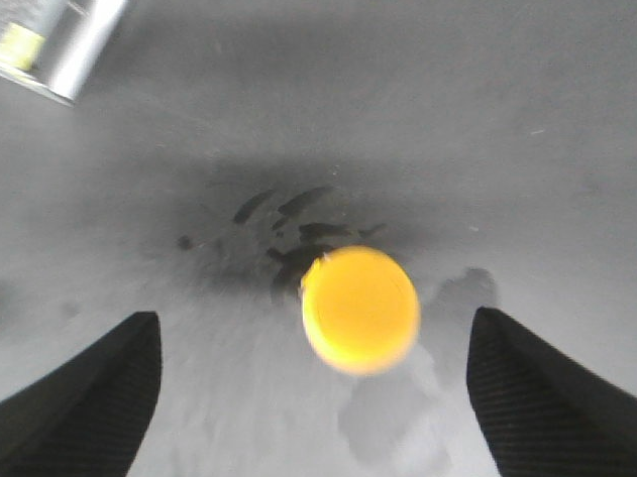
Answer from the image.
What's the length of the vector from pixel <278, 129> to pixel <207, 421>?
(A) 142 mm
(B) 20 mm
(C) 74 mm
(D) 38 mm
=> A
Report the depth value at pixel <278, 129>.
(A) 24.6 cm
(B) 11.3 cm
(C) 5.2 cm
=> A
